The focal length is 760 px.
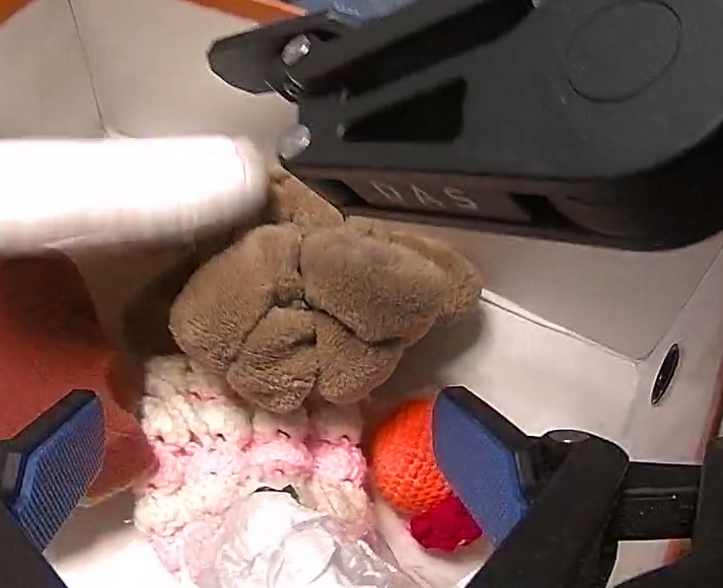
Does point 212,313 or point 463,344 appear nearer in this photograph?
point 212,313

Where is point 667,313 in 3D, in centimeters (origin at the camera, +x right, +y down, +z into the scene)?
(11.8, 0.9, 27.4)

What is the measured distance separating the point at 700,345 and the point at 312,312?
12.3 cm

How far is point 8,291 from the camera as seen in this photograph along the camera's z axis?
0.265m

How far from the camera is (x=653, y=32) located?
0.087m

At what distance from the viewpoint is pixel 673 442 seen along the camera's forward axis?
206mm

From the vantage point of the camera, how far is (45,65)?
30.3 cm

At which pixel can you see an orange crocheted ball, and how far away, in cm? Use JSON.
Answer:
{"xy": [408, 449], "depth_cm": 24.6}

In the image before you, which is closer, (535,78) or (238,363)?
(535,78)

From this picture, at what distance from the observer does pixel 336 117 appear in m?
0.127

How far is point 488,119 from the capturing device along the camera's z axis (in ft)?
0.327

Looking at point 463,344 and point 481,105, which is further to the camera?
point 463,344

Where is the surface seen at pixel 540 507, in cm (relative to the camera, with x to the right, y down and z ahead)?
(2.2, 2.5, 8.6)

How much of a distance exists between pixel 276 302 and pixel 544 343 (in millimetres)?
134

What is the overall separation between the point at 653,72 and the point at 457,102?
0.030m

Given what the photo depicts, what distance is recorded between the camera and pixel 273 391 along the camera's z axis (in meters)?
0.230

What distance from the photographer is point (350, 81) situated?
0.129 meters

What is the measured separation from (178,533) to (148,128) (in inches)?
7.73

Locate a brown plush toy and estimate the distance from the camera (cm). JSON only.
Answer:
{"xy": [316, 307], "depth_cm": 23.0}
